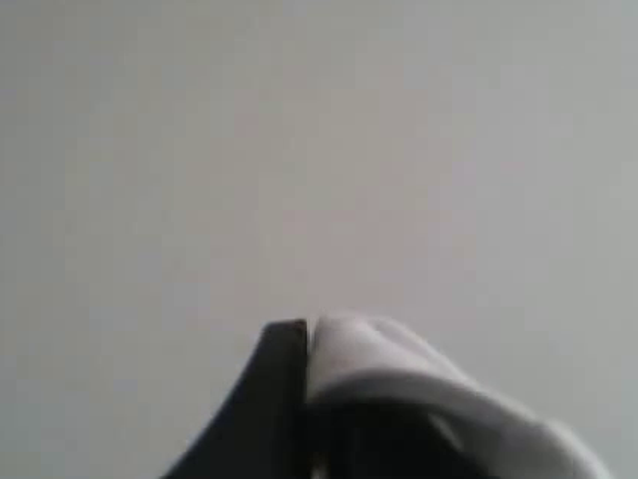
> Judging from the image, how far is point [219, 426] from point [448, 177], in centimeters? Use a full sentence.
Taking depth into account, point [219, 426] and point [448, 177] are 38.6cm apart.
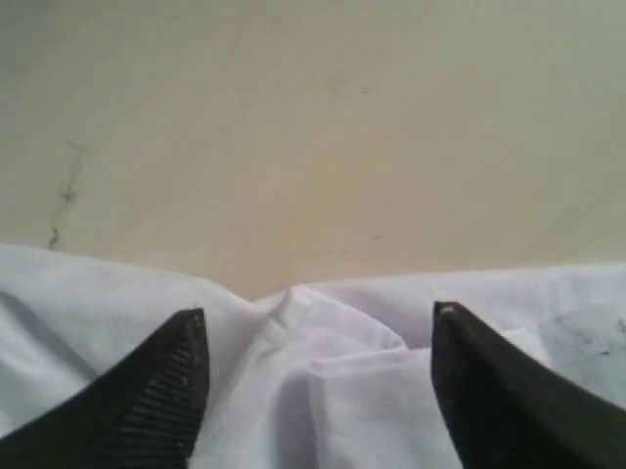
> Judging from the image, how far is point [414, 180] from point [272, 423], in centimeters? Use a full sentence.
Taking depth into account, point [414, 180] and point [272, 423] are 12.4cm apart.
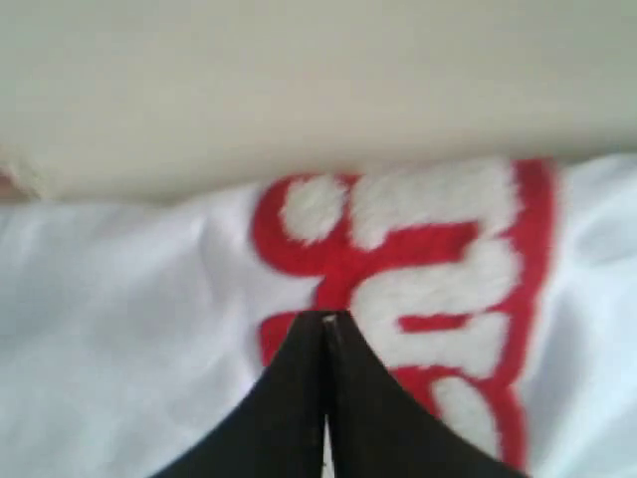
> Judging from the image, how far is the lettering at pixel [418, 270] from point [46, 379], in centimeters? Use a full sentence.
Taking depth into account, the lettering at pixel [418, 270] and point [46, 379] are 13.8cm apart.
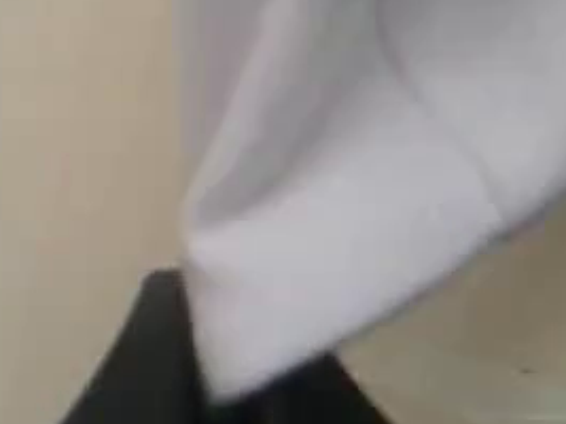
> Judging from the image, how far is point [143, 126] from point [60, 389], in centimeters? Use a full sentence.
Taking depth into account, point [143, 126] and point [60, 389] are 9.8cm apart.
